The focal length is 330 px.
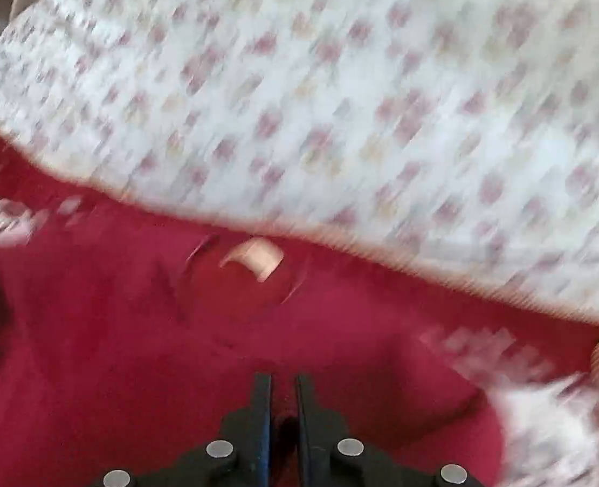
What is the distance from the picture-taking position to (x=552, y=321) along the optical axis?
1.014 feet

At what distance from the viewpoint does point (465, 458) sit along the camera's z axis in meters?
0.131

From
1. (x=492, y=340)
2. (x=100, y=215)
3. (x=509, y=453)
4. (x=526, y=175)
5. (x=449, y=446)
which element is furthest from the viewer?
(x=100, y=215)

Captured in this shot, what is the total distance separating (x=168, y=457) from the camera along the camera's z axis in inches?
5.49

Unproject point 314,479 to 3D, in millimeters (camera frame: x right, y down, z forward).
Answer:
(4, 51, 59)

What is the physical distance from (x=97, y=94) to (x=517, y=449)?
0.656 m

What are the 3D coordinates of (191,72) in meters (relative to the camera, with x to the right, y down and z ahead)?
(-0.133, -0.228, 0.377)

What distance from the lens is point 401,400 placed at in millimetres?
193

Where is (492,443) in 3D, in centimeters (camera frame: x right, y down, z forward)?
(11.6, 10.8, 14.3)

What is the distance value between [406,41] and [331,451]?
0.410 metres

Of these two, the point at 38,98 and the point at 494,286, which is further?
the point at 38,98

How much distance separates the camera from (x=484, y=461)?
13.2cm

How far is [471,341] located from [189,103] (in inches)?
16.29

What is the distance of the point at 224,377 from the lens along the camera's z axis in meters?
0.191

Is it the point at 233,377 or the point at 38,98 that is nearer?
the point at 233,377

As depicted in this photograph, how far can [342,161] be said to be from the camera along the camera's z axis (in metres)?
0.352

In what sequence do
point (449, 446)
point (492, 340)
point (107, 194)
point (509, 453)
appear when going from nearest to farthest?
point (449, 446) → point (509, 453) → point (492, 340) → point (107, 194)

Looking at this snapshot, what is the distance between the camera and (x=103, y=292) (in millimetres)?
236

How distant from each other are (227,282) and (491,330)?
269mm

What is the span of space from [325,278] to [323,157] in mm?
139

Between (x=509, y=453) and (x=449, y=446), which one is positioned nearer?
(x=449, y=446)

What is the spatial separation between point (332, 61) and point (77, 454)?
42.3 centimetres

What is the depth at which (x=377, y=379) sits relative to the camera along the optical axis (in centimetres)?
20.9
